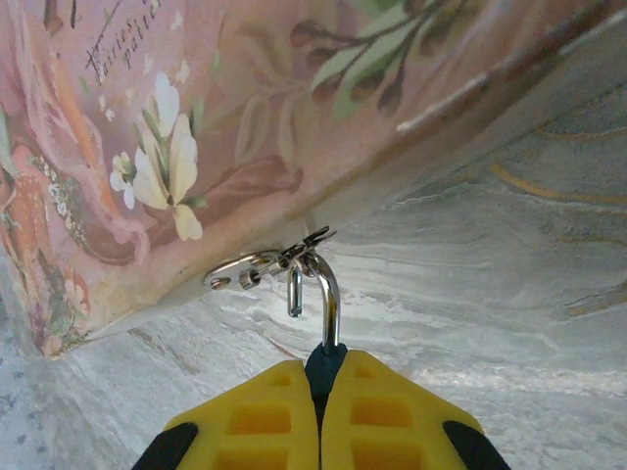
Operator: Report the point-to-point distance between the metal clasp at (245, 269) and the padlock at (322, 357). Answer in millimetres.
Robot: 28 millimeters.
Operator: what depth is the silver shackle at (330, 294) at
Answer in millimetres.
Robot: 93 millimeters.
Operator: How far away does the padlock at (322, 357) sit from the point where this was shot in millimetres?
Robot: 91 millimeters.
Operator: Roughly how far is the silver shackle at (330, 294) from pixel (359, 389) in the actual scene in millimetres?
Robot: 24 millimeters.
Operator: depth from camera for pixel (348, 251)
Answer in millimetres.
Robot: 157 millimeters.
Operator: Assess if pixel (435, 289) is at a larger distance from the camera than the metal clasp at (245, 269). Write 1 for yes and 0 for no.
Robot: 1
Operator: More than 30 millimeters between the camera and pixel (331, 55)? Write 1 for yes and 0 for no.
Robot: 1
Operator: For this image, is pixel (580, 426) less than 200 millimeters away from the camera? Write 1 for yes and 0 for no.
Robot: 1
